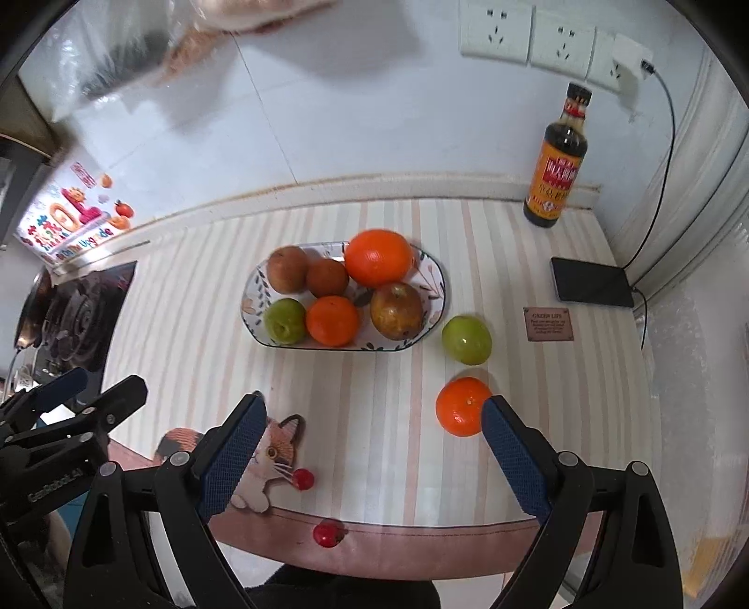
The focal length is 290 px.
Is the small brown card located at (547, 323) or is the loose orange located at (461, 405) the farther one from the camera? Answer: small brown card
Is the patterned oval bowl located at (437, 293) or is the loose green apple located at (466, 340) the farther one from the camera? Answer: patterned oval bowl
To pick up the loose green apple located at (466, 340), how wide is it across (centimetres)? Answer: 5.8
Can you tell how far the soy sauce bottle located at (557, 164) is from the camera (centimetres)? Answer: 29.0
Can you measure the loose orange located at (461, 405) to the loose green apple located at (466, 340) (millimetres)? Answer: 72
